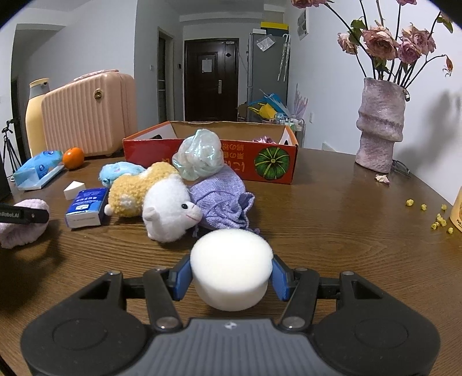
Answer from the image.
width of the round white sponge near <231, 268>?
4.6 centimetres.
Which is more close to camera, the round white sponge near <231, 268> or the open red cardboard box near <236, 161>?
The round white sponge.
What is the direct line distance between the open red cardboard box near <236, 161> and the round white sponge near <231, 268>?
26.6 centimetres.
How far into the scene is the lilac knit pouch near <222, 199>, counting from the camera?
23.1 centimetres.
Can you tell how far the yellow-and-white sheep plush near <157, 202> is from the camera?
20.8 centimetres.
